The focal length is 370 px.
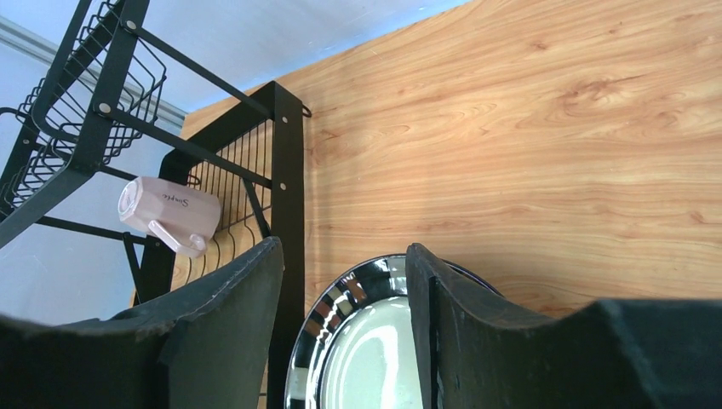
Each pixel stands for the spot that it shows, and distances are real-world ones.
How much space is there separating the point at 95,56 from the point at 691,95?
1.845 ft

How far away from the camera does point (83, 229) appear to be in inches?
19.73

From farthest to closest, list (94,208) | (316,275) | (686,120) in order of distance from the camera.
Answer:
1. (94,208)
2. (316,275)
3. (686,120)

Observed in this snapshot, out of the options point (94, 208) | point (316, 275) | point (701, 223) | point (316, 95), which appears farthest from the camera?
point (94, 208)

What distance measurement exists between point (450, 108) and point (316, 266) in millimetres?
230

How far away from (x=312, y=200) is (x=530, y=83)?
27.4 cm

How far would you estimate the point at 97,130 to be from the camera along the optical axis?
28.4 cm

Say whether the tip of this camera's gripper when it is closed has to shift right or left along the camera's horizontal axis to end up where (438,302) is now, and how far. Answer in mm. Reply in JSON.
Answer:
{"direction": "right", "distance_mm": 25}

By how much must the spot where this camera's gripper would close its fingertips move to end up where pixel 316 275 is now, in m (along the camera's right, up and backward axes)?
(-0.041, -0.066, -0.272)

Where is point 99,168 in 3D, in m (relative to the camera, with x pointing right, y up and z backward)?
(-0.201, 0.027, -0.282)

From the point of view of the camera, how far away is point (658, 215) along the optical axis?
249mm

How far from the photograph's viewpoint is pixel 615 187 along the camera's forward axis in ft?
0.885

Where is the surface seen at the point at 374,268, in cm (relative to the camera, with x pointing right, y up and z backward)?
(1.4, -5.5, -30.2)

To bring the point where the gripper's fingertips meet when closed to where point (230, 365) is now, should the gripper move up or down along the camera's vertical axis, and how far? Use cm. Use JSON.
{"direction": "down", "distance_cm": 2.2}

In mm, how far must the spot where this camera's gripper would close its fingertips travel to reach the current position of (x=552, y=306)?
203

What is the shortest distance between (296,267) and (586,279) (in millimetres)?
275

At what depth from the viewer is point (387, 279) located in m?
0.295

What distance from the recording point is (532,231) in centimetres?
29.5

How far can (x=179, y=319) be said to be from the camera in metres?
0.067

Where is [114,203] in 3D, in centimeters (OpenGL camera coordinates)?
(-48.1, -0.2, -71.8)

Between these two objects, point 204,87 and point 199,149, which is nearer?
point 199,149

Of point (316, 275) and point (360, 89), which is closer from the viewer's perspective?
point (316, 275)

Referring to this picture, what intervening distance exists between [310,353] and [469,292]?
0.268 metres

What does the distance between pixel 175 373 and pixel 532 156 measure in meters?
0.319

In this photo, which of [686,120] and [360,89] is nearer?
[686,120]

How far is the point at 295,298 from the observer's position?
38.2 cm

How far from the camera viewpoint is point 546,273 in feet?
0.919
